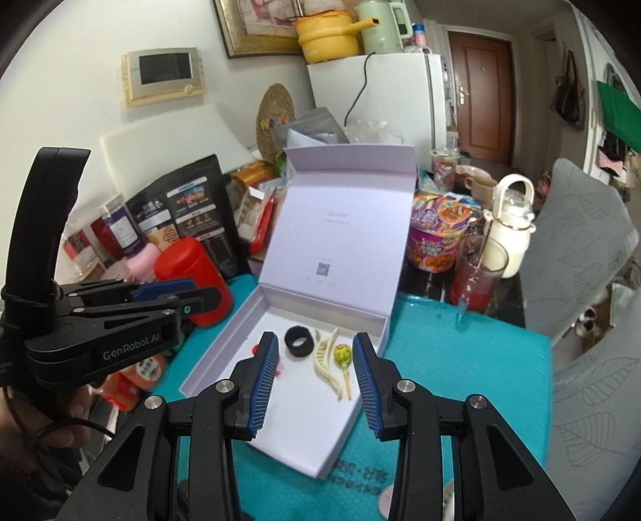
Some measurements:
What distance separates pixel column 352, row 417 from pixel column 463, row 138, in meters? Roughly is fine. -> Roughly 3.91m.
What distance separates pixel column 191, row 291 from pixel column 330, row 327, in meters? Roughly is fine. -> Roughly 0.27m.
What distance separates pixel column 279, row 67 from pixel column 294, row 334, in meters? Roughly is fine. -> Roughly 0.92m.
